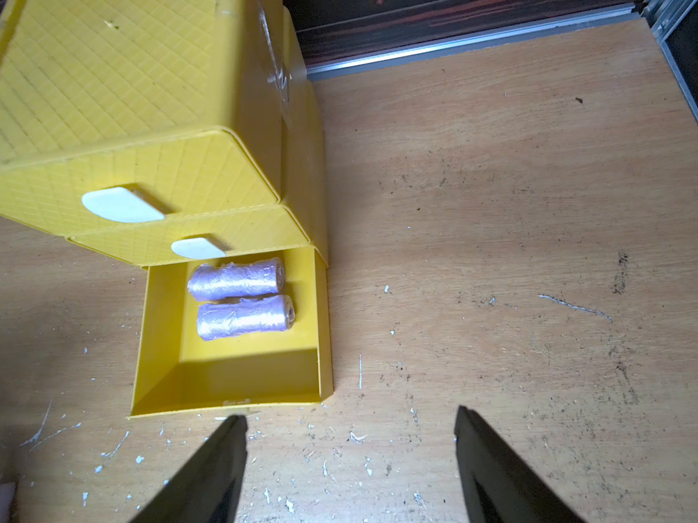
Query: What is the forward (approach-axis) distance from the jaw tips to the bottom drawer at pixel (261,368) in centimetres? No need to be exact.
Result: 18 cm
Query: On which side, left or right, of the fingers is the bottom drawer at pixel (261,368)?
Result: left
